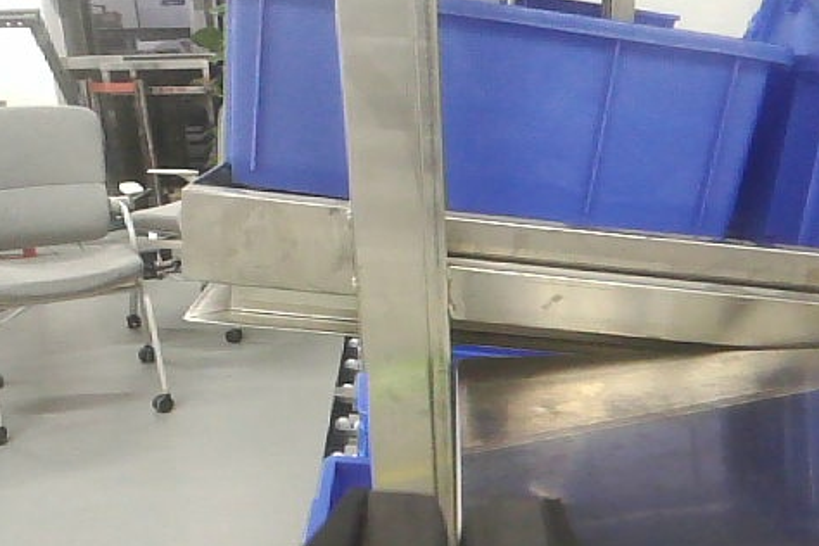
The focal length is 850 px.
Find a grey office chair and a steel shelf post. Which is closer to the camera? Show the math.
Grey office chair: pixel (47, 230), depth ≈ 268.1 cm
Steel shelf post: pixel (396, 230), depth ≈ 55.6 cm
Depths: 55.6 < 268.1
Closer to the camera: steel shelf post
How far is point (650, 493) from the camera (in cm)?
42.8
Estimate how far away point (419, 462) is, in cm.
57.9
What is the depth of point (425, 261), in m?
0.56
